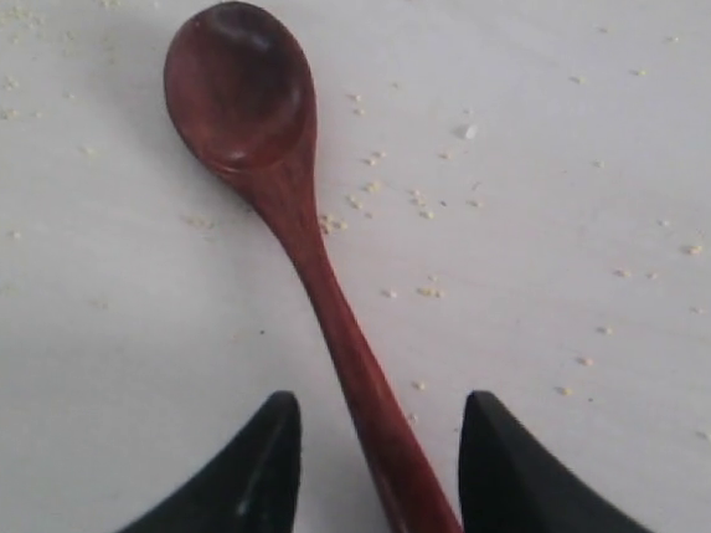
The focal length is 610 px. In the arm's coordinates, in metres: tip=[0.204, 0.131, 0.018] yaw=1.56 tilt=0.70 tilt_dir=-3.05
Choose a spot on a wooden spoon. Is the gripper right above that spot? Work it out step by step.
Wooden spoon: at (241, 98)
Spot straight below the gripper: (389, 443)
Offset right in the image ≈ -0.042 m
Offset up in the image ≈ 0.093 m
Image right, in the arm's axes = (cos(yaw), sin(yaw)) = (cos(1.56), sin(1.56)) = (0.011, 1.000)
Image up, in the arm's axes = (-sin(yaw), cos(yaw)) = (-1.000, 0.011)
Move = offset right × image right + offset up × image up = -0.042 × (0.011, 1.000) + 0.093 × (-1.000, 0.011) = (-0.093, -0.041) m
Goal = tip + move = (0.204, 0.131) + (-0.093, -0.041) = (0.111, 0.090) m
Length of the move = √((-0.093)² + (-0.041)²) = 0.102 m
Lined up (within 0.02 m)? 0.102 ≥ 0.02, so no
